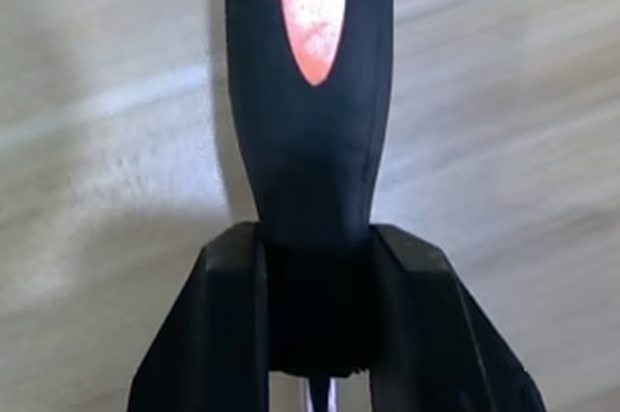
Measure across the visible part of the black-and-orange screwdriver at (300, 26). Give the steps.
Actual size: about 2.3 cm
Edge pixels: (227, 29), (393, 23)
Size in the image = sqrt((393 - 227)^2 + (29 - 23)^2) = 166 px
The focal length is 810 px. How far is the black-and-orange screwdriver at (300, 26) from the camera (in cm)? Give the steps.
Distance = focal length * actual size / size in the image = 810 * 2.3 / 166 = 11.2 cm
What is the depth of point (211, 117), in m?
0.150
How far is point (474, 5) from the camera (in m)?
0.151
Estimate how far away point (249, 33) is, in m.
0.114
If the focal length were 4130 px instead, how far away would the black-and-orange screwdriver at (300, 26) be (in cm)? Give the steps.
Distance = focal length * actual size / size in the image = 4130 * 2.3 / 166 = 57.2 cm
